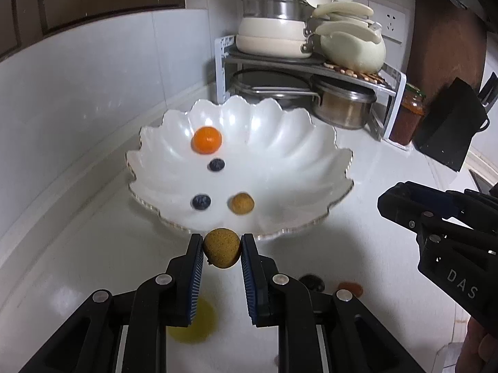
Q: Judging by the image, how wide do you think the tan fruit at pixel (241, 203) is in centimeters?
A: 2.8
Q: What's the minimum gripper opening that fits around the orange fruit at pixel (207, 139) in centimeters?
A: 4.8
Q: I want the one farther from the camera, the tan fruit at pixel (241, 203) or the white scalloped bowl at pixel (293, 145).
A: white scalloped bowl
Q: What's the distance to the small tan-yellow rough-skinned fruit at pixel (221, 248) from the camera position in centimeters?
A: 10.8
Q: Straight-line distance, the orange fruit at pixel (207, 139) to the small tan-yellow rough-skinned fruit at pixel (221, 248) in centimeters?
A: 23.0
